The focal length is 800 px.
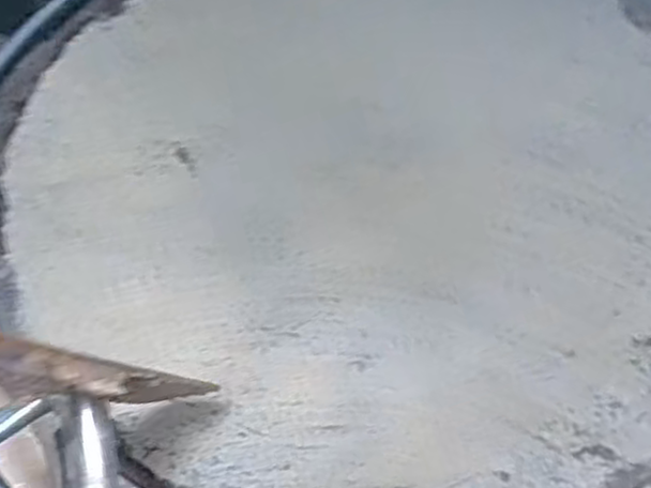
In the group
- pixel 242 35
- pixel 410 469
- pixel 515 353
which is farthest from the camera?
pixel 242 35

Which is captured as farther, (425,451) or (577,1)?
(577,1)

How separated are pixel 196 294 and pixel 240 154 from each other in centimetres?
12.7

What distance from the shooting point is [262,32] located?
0.689 m

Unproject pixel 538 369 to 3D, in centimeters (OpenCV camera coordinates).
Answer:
(14.1, 8.7, 54.6)

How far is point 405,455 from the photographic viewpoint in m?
0.507

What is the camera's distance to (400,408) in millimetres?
525

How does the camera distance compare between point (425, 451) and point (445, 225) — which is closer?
point (425, 451)

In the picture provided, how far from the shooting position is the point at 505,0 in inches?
28.18

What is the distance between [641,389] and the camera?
542 millimetres

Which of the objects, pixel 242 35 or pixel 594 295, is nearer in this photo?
pixel 594 295

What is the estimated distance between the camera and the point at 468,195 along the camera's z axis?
0.623 metres

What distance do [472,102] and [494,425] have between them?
0.886ft

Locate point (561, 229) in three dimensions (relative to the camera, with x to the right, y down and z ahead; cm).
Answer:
(17.0, -0.7, 60.7)

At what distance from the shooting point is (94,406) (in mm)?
353

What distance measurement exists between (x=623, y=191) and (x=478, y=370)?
0.192 m

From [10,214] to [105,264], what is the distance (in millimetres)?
88

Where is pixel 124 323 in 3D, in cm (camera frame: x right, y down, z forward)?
(-14.1, 5.7, 54.6)

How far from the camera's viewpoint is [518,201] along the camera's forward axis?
0.619m

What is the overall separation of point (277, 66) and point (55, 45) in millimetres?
196

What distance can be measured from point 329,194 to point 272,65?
12.7cm

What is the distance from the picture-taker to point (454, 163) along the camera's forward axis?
63.9 centimetres

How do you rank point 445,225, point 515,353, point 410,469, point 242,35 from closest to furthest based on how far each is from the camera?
point 410,469
point 515,353
point 445,225
point 242,35
